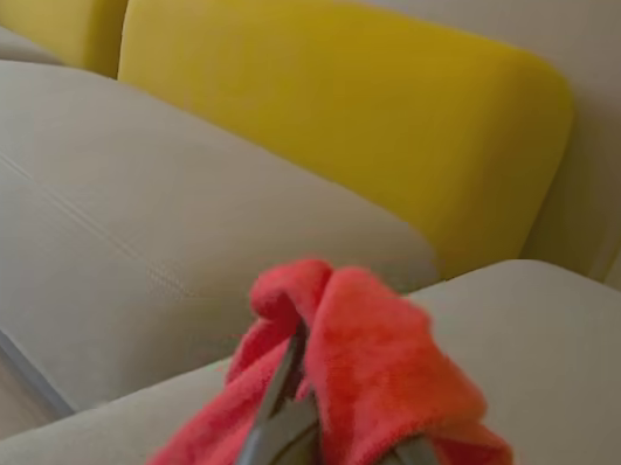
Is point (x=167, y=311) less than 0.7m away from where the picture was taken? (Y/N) Y
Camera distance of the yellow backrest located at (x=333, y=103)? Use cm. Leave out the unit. 99.4
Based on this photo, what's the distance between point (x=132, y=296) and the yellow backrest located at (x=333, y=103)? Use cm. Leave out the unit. 55.0
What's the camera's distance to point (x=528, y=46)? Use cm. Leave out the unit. 102.5
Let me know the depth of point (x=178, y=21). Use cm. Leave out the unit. 123.9
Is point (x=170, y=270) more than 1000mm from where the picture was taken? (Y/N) N
